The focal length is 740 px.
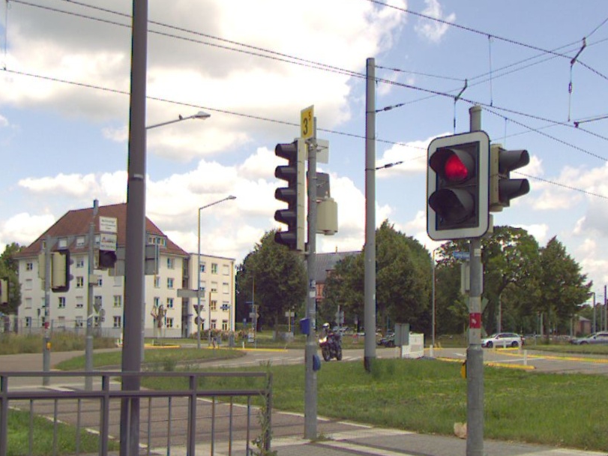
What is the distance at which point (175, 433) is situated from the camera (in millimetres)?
8937

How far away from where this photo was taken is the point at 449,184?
7351mm

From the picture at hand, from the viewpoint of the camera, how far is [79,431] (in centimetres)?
844

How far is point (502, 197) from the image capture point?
7.60m

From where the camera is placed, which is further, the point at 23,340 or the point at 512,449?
the point at 23,340

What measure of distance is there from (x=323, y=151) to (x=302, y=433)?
11.9 feet

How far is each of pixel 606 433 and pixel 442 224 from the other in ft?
11.2

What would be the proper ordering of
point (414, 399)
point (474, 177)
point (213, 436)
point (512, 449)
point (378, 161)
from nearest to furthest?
1. point (474, 177)
2. point (512, 449)
3. point (213, 436)
4. point (414, 399)
5. point (378, 161)

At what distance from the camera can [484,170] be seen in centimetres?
752

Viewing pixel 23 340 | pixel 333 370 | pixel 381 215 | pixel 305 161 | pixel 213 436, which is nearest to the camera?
pixel 213 436

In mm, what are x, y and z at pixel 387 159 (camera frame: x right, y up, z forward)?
(2259, 1792, 21272)

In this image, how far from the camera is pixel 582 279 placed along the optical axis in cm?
8282

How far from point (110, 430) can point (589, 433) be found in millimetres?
5864

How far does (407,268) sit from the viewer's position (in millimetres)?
74158

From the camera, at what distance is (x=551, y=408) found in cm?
1099

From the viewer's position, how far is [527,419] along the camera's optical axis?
10024 mm

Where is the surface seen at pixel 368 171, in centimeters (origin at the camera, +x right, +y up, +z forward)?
(178, 151, 2167)

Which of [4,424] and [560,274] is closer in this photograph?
[4,424]

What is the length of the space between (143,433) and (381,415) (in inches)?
146

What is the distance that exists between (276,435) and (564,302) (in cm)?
7867

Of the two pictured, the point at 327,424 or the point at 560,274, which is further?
the point at 560,274

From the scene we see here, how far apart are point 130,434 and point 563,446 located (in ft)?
16.6

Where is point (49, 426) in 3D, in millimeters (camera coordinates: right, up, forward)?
(-3298, -2459, 9082)
